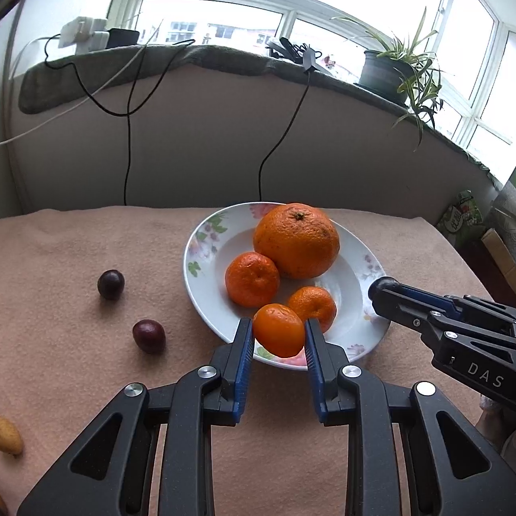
Which one is farther, camera-wise: the white flowered plate or the potted plant?
Answer:
The potted plant
Tell me the width of the mandarin in the real world. In cm, please. A rough figure will do. Don't use digits.
Answer:
Three centimetres
What's the range from the camera to the mandarin in cm? A rough figure will do. Don't use digits.
Answer:
Eleven centimetres
Can you measure the potted plant located at column 388, row 72 to the white flowered plate located at column 204, row 252 in cm? A rough figure will do. Don't use digits.
Answer:
Fifty-three centimetres
